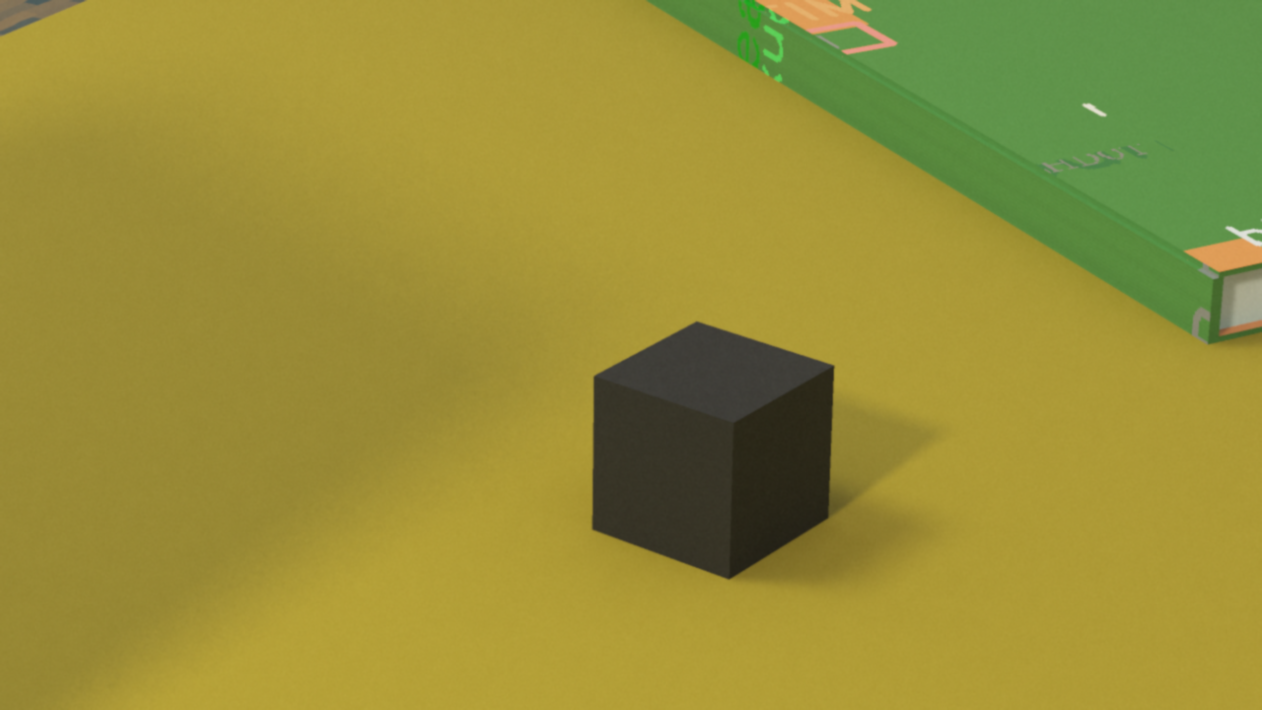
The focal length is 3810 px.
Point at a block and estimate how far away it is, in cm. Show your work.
Location: (712, 448)
Opposite edges: (593, 445), (830, 455)
Apparent size = sqrt((830 - 593)**2 + (455 - 445)**2) = 237 px
True size ~ 3.3 cm
Distance from the camera = focal length * true size / apparent size = 3810 * 3.3 / 237 = 53.1 cm
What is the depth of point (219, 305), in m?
0.586
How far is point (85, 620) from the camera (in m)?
0.493
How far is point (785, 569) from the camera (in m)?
0.509
